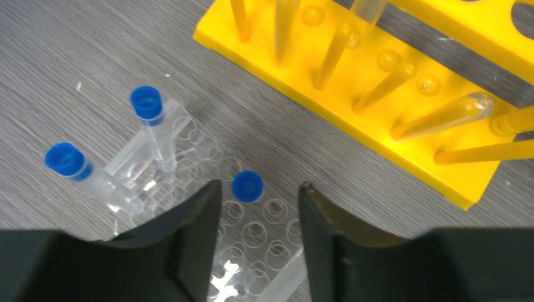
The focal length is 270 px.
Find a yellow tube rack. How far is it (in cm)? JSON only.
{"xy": [425, 89], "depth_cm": 18.7}
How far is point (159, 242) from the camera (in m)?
0.07
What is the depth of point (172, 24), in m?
0.21
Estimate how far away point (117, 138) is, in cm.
20.3
